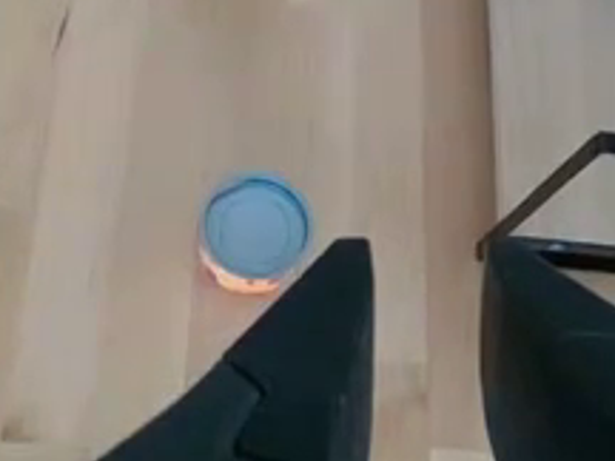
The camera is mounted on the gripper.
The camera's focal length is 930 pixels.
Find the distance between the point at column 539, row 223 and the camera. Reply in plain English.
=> The camera is 54.7 cm from the point at column 539, row 223.
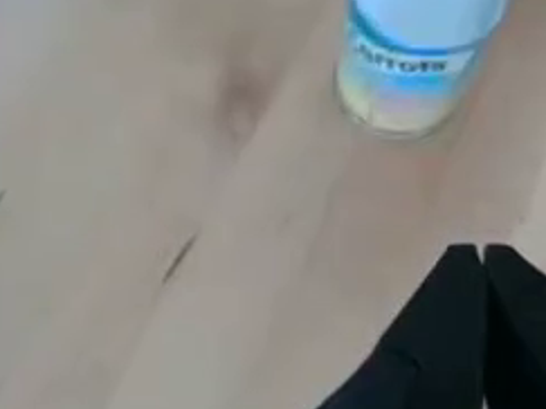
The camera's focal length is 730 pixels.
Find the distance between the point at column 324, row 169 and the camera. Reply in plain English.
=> The camera is 36.9 cm from the point at column 324, row 169.
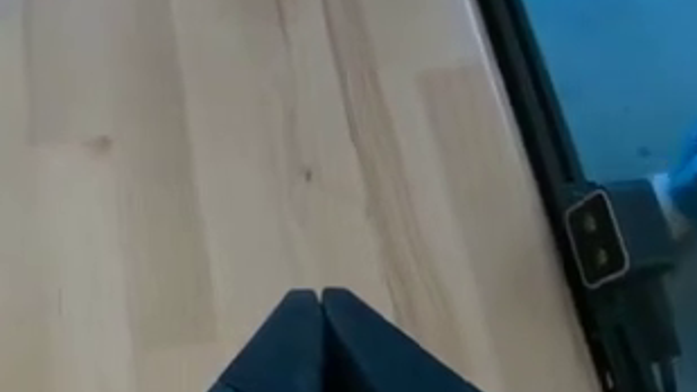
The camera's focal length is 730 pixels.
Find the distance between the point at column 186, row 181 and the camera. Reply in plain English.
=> The camera is 41.4 cm from the point at column 186, row 181.
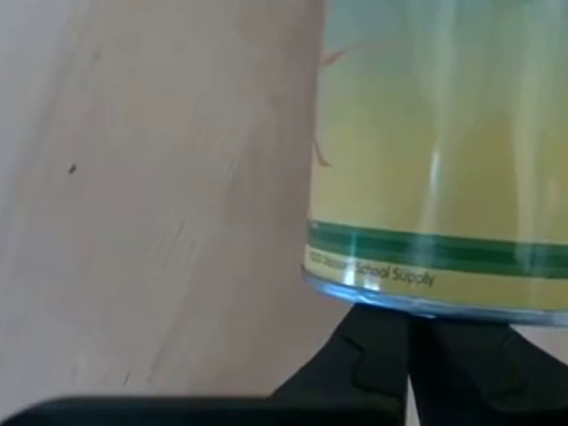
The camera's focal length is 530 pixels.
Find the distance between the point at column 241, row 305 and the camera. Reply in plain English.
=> The camera is 13.7 cm from the point at column 241, row 305.
